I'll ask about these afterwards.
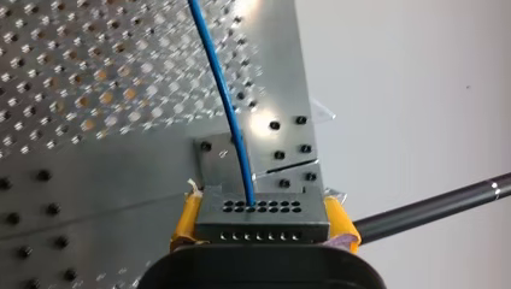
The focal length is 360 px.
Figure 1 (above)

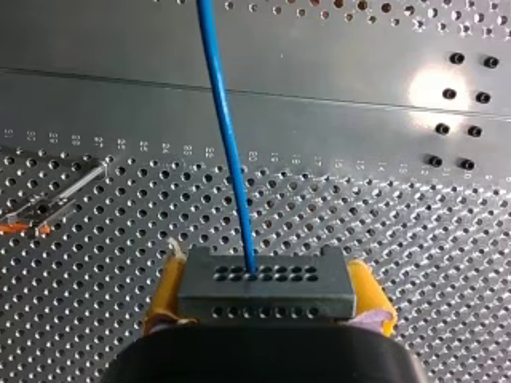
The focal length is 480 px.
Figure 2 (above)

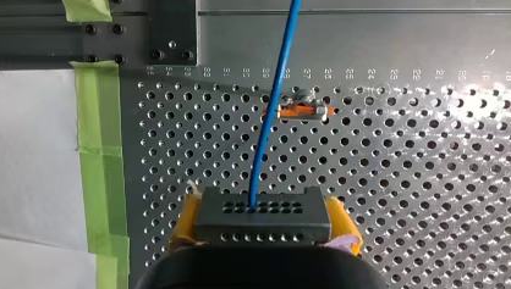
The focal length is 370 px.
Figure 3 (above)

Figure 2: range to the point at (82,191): 45 cm
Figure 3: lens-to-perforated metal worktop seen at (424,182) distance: 36 cm
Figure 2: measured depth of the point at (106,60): 42 cm
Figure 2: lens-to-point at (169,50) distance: 42 cm
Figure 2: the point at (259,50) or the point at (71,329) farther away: the point at (71,329)
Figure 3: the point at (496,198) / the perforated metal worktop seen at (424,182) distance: 7 cm
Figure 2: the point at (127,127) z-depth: 43 cm
